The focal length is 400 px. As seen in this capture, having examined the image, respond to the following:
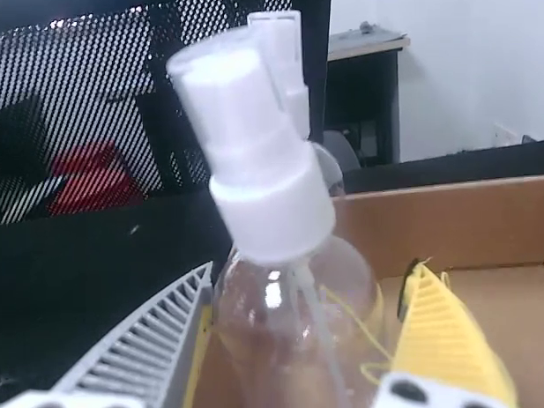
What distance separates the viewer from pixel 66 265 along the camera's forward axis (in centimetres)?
30.7

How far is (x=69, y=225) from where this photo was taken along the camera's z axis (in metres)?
0.368

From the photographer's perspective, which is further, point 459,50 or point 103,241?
point 459,50

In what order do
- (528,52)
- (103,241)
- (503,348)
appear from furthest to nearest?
1. (528,52)
2. (103,241)
3. (503,348)

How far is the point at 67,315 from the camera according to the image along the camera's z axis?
0.254 meters

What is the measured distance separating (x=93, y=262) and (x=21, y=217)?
0.138 meters

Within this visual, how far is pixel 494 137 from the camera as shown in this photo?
4.757 feet

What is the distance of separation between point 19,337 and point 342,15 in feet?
5.043

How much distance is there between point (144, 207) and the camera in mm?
381

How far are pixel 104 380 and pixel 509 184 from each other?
20.0 centimetres

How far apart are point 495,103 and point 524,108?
137 millimetres

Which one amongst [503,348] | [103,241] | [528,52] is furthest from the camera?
[528,52]

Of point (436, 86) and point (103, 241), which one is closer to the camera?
point (103, 241)

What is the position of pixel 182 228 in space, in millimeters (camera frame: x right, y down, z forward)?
(-76, 21, 336)

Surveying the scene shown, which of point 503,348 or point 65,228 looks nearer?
point 503,348

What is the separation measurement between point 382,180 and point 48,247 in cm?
29.6

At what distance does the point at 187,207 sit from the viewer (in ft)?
1.209

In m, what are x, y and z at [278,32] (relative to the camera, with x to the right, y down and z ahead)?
(0.002, -0.058, 0.135)

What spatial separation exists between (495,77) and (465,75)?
4.30 inches

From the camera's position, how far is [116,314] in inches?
9.79

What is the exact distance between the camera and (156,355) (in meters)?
0.089

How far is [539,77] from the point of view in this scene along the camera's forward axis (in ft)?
3.863

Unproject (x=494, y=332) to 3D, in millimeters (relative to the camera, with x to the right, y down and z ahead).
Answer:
(105, 61, 194)
